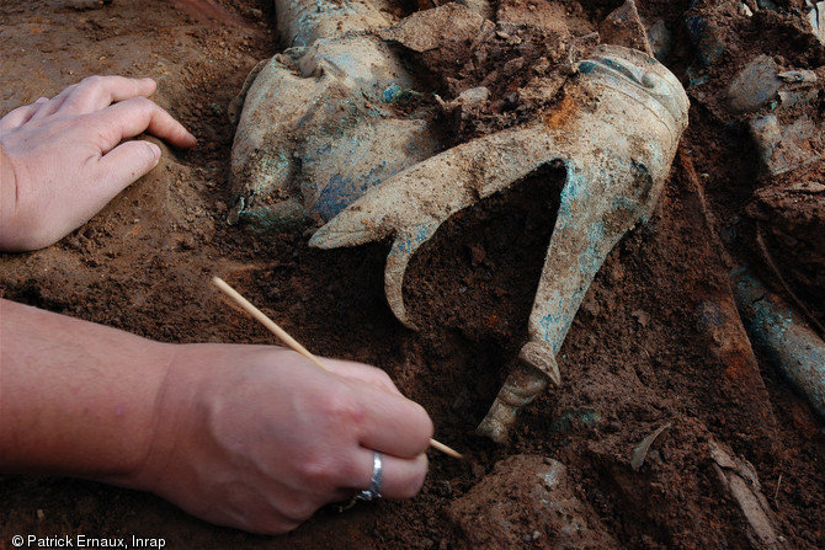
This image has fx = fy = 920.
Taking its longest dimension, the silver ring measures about 19 mm.
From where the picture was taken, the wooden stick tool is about 377 mm away.
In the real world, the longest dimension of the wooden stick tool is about 123 mm.
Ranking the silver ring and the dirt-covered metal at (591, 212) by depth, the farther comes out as the dirt-covered metal.
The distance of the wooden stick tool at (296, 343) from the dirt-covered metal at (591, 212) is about 154 mm.
